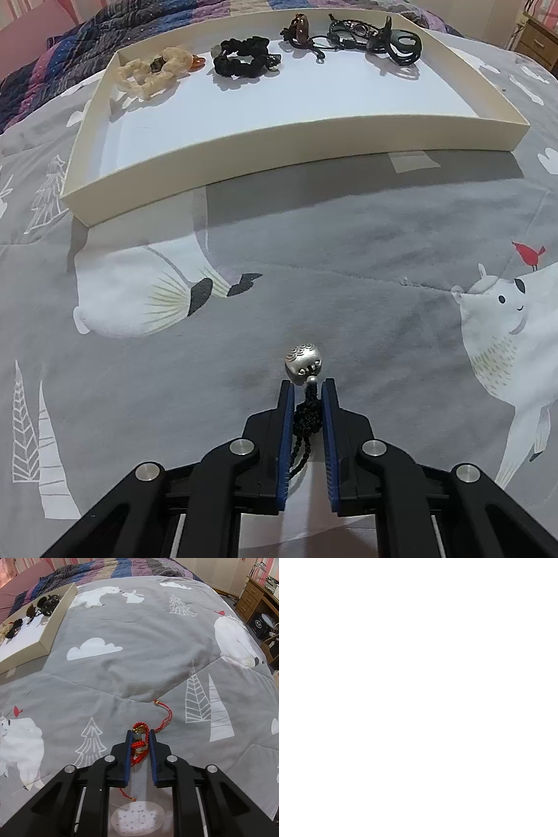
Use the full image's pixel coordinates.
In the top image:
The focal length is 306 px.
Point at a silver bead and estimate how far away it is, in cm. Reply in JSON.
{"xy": [304, 364], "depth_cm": 13.2}
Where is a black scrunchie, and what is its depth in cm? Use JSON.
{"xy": [243, 57], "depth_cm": 19.9}
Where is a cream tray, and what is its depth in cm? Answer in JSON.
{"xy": [306, 132], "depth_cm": 14.3}
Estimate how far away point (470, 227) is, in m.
0.16
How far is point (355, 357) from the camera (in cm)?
13.6
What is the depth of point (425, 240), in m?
0.16
